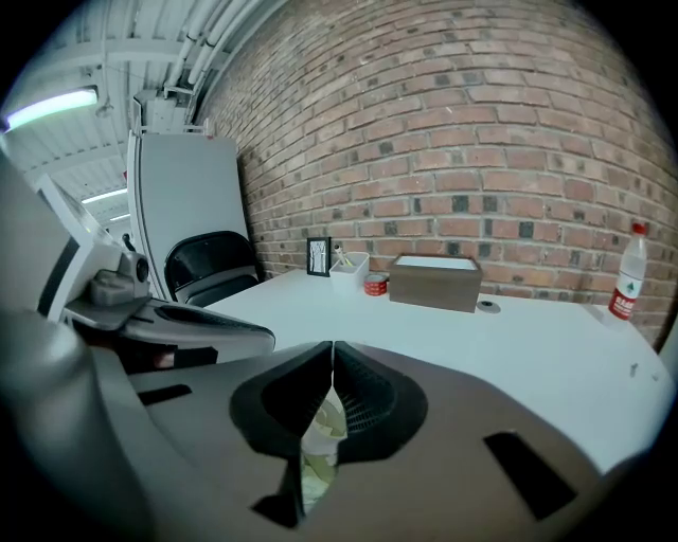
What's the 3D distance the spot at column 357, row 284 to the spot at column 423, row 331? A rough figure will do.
approximately 23 centimetres
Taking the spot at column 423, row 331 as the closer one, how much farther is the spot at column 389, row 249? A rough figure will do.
approximately 21 centimetres
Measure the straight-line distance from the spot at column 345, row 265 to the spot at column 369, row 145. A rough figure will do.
approximately 37 centimetres
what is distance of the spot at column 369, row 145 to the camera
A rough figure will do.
approximately 40 centimetres
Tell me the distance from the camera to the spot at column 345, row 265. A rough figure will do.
approximately 51 centimetres
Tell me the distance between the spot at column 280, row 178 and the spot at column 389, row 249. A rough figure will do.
approximately 56 centimetres
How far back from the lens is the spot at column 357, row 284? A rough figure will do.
approximately 45 centimetres
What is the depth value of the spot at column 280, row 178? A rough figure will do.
approximately 64 centimetres
